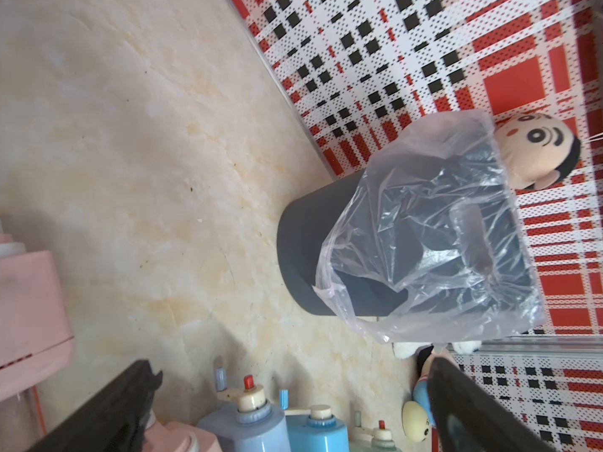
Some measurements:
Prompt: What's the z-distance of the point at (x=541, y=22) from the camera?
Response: 40.8 centimeters

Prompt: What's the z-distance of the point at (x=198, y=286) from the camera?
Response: 31.6 centimeters

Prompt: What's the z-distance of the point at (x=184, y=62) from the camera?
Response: 36.4 centimeters

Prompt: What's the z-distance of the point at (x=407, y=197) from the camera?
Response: 28.6 centimeters

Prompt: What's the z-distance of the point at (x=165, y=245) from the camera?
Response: 29.4 centimeters

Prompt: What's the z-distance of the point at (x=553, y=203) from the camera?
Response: 58.1 centimeters

